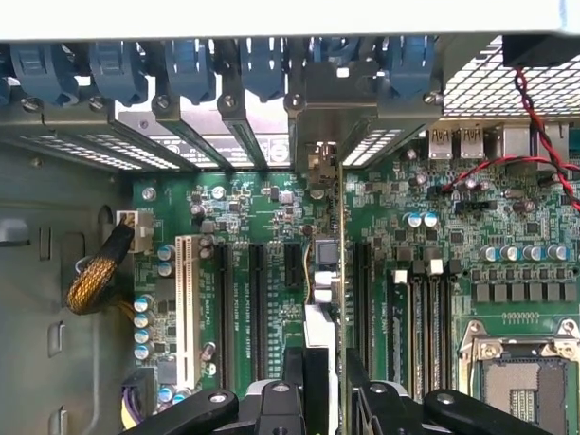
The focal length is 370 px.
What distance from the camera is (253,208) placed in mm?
224

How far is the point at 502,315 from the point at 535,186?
0.080 metres

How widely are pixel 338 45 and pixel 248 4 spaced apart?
0.039 metres

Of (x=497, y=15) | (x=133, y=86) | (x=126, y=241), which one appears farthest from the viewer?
(x=126, y=241)

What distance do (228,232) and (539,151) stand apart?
17.5 centimetres

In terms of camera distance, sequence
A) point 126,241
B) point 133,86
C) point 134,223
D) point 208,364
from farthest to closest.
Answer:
point 208,364
point 134,223
point 126,241
point 133,86

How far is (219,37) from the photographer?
0.074m

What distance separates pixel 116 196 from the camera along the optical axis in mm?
218

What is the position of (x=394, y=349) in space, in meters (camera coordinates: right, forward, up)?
(0.062, 0.221, -0.079)

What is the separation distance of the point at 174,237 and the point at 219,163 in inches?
2.16

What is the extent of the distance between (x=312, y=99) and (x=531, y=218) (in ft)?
0.590

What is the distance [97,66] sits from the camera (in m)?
0.100

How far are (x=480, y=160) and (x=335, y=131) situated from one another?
124 millimetres

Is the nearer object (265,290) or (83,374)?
(83,374)

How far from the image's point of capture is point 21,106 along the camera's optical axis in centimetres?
11.3

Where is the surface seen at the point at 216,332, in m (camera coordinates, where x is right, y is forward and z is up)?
(-0.044, 0.222, -0.068)

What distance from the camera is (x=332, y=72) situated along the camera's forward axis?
0.368 ft

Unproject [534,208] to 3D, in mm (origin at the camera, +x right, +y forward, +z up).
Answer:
(146, 220, 6)

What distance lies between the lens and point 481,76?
0.135m

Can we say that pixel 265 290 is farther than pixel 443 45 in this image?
Yes

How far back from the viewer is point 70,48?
0.105m

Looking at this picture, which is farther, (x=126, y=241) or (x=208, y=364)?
(x=208, y=364)

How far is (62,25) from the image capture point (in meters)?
0.073
